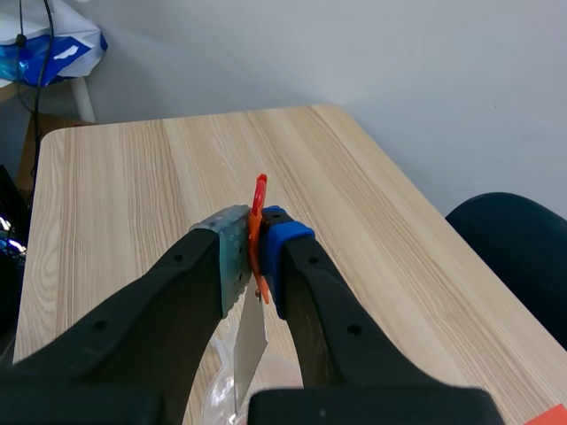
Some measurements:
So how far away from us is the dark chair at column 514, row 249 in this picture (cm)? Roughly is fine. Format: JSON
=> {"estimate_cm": 50}
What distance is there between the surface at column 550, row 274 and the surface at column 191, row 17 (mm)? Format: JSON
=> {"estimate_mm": 795}
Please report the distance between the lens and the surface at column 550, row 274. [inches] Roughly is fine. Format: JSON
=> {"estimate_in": 18}
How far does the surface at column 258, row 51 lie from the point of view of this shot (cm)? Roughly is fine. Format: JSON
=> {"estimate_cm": 75}
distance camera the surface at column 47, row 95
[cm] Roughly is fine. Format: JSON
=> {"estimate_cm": 93}
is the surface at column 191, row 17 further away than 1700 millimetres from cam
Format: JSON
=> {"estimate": false}
